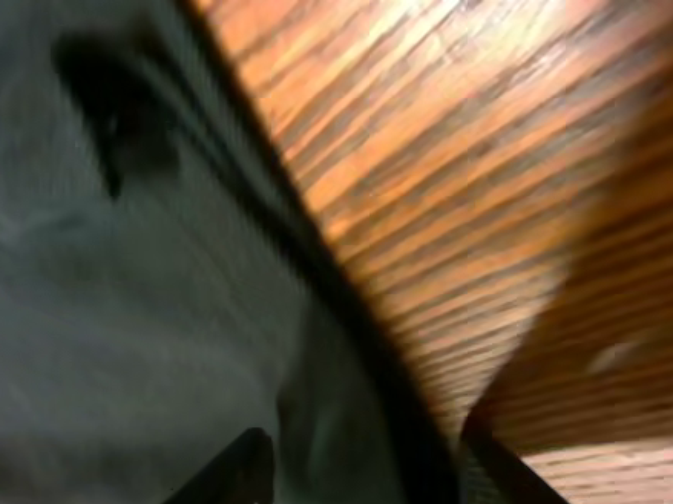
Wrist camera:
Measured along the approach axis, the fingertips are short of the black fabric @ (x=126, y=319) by 22mm.
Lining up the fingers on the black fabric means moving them 52mm to the left and 17mm up.
